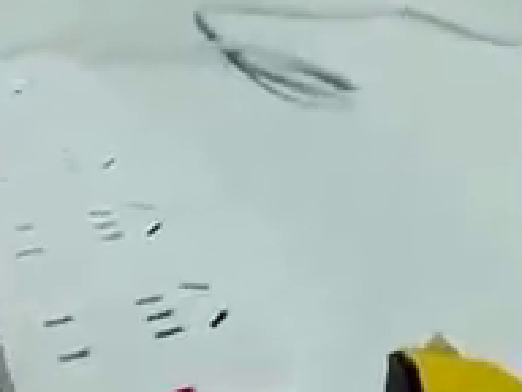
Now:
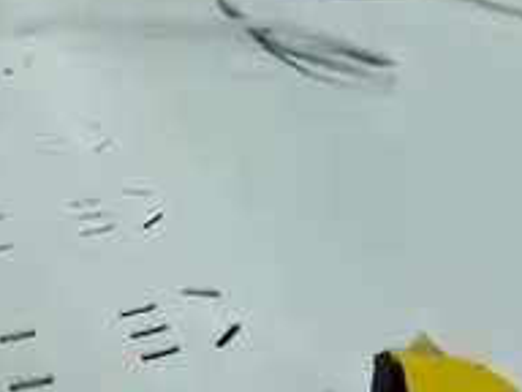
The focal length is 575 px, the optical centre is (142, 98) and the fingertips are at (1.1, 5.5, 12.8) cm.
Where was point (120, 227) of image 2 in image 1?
[128, 234]
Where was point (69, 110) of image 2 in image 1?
[74, 127]
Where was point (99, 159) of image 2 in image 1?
[107, 174]
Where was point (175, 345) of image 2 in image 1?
[179, 326]
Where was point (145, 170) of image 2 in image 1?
[147, 184]
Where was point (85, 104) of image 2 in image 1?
[88, 121]
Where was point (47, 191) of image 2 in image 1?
[66, 202]
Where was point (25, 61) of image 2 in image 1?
[31, 79]
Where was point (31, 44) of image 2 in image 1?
[33, 61]
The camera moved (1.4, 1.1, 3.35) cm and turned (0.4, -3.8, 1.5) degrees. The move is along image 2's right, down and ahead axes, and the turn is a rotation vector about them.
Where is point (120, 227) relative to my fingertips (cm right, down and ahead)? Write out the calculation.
Same point in image 1: (128, 234)
Lens distortion: small
With the camera's turn undone = (128, 234) rotated by (-0.4, 3.8, -1.5) degrees = (170, 238)
Disparity in x = 170 - 120 = 50 px
Pixels from centre = 170 - 142 = 28 px
Depth = (focal length × move right - pixels from centre × move ahead) / disparity = (575 × 1.4 - 28 × 3.35) / 50 = (805 - 93.8) / 50 = 711.2 / 50 = 14.2 cm
Right of the camera = (x - centre x) × depth / focal length = (120 - 142) × 14.2 / 575 = -0.5 cm
Down from the camera = (y - centre y) × depth / focal length = (227 - 98) × 14.2 / 575 = 3.2 cm
From the fingertips = (right, down, depth) - fingertips = (-0.5, 3.2, 14.2) - (1.1, 5.5, 12.8) = (-1.6, -2.3, 1.4) cm
Between the fingers? no
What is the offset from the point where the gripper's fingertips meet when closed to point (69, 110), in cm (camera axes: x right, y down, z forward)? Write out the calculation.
Same point in image 1: (74, 127)
Lens distortion: small
With the camera's turn undone = (74, 127) rotated by (-0.4, 3.8, -1.5) degrees = (113, 132)
Disparity in x = 113 - 69 = 44 px
Pixels from centre = 113 - 142 = -29 px
Depth = (focal length × move right - pixels from centre × move ahead) / disparity = (575 × 1.4 - (-29) × 3.35) / 44 = (805 - (-97.15)) / 44 = 902.15 / 44 = 20.5 cm
Right of the camera = (x - centre x) × depth / focal length = (69 - 142) × 20.5 / 575 = -2.6 cm
Down from the camera = (y - centre y) × depth / focal length = (110 - 98) × 20.5 / 575 = 0.4 cm
From the fingertips = (right, down, depth) - fingertips = (-2.6, 0.4, 20.5) - (1.1, 5.5, 12.8) = (-3.7, -5.1, 7.7) cm
Between the fingers? no
